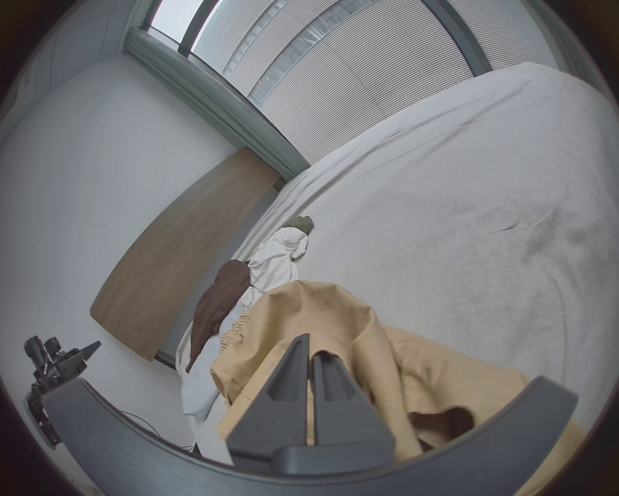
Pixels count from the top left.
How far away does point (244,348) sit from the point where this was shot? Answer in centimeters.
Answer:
About 16.3 centimeters.
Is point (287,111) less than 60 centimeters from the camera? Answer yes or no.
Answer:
No.
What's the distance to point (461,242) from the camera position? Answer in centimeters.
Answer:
About 14.2 centimeters.
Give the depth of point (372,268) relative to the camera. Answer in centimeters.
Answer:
About 21.7 centimeters.
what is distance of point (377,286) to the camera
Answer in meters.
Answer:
About 0.194 meters.
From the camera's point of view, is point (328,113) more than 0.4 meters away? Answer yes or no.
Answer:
Yes.
